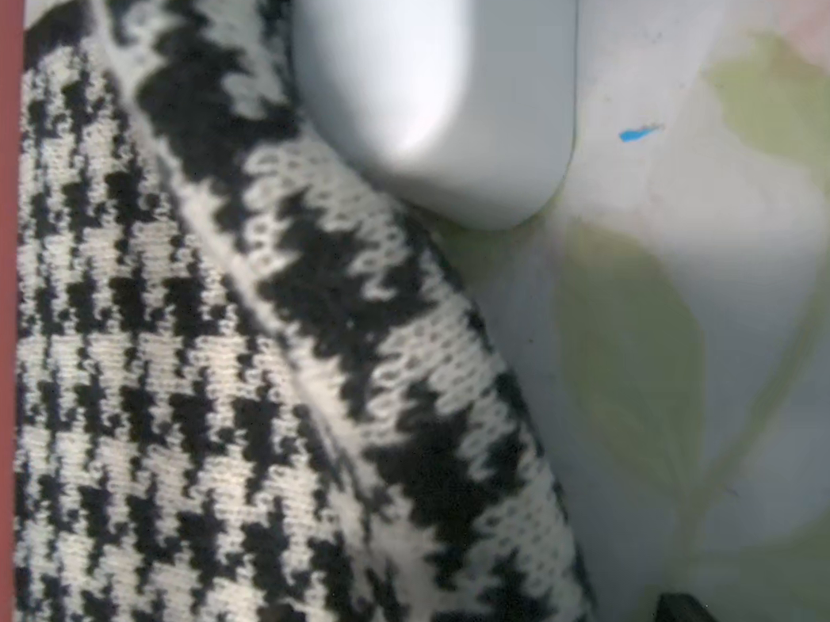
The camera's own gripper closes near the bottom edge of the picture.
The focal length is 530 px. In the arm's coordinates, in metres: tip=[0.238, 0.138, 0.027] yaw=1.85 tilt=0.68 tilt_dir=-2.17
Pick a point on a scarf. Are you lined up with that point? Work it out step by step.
Scarf: at (358, 359)
Where the gripper would land if lowered vertically: (468, 617)
Offset right in the image ≈ 0.000 m
Offset up in the image ≈ 0.045 m
Image right, in the arm's axes = (cos(yaw), sin(yaw)) = (cos(1.85), sin(1.85)) = (-0.276, 0.961)
Image up, in the arm's axes = (-sin(yaw), cos(yaw)) = (-0.961, -0.276)
Move = offset right × image right + offset up × image up = 0.000 × (-0.276, 0.961) + 0.045 × (-0.961, -0.276) = (-0.043, -0.012) m
New position = tip + move = (0.238, 0.138) + (-0.043, -0.012) = (0.195, 0.126) m
Distance to move = √((-0.043)² + (-0.012)²) = 0.045 m
Lined up (within 0.02 m)? 0.045 ≥ 0.02, so no
